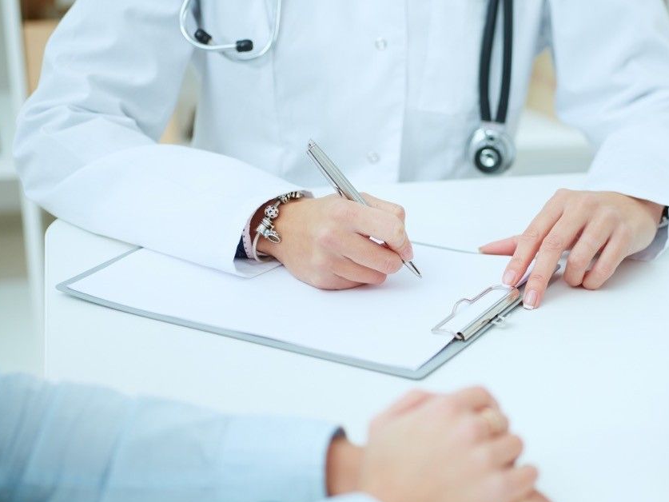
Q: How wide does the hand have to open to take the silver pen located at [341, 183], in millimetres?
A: 11 millimetres
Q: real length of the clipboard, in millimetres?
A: 297 millimetres
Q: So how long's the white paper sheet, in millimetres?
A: 293 millimetres
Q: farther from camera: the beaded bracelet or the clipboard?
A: the beaded bracelet
